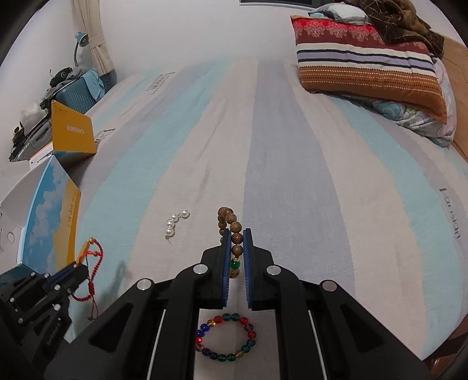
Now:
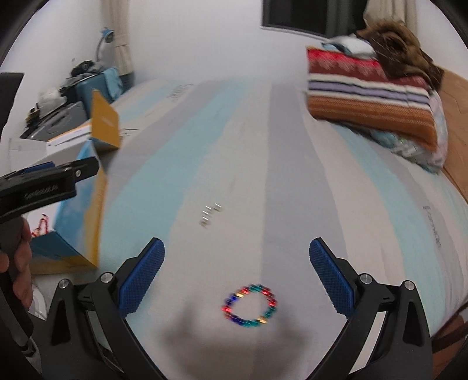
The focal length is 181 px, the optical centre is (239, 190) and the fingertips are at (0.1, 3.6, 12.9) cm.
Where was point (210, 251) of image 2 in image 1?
[175, 271]
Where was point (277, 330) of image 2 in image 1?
[258, 366]
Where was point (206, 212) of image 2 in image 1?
[172, 223]
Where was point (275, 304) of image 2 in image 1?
[255, 336]
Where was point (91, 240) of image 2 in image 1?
[64, 262]
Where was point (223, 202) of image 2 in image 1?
[193, 206]
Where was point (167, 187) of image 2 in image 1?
[132, 193]
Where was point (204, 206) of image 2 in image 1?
[170, 215]
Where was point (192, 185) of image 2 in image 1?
[159, 188]
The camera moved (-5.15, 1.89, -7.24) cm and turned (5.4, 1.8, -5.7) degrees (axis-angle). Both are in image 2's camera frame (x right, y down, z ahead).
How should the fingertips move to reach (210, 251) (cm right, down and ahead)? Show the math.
In image 1: (175, 271)
Lens distortion: too large to triangulate
Estimated depth ≈ 25.5 cm
Right of the camera ≈ -4.3 cm
Down from the camera ≈ 9.1 cm
Offset = (right, down, depth) - fingertips = (-4.3, 9.1, 25.5) - (0.1, 3.6, 12.9) = (-4.4, 5.5, 12.6) cm
Is that point where the fingertips would close? no
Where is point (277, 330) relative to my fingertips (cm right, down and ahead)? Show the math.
In image 1: (258, 366)
Lens distortion: too large to triangulate
Estimated depth ≈ 17.5 cm
Right of the camera ≈ 4.8 cm
Down from the camera ≈ 17.9 cm
Offset = (right, down, depth) - fingertips = (4.8, 17.9, 17.5) - (0.1, 3.6, 12.9) = (4.7, 14.3, 4.6) cm
Is that point where the fingertips would close? no
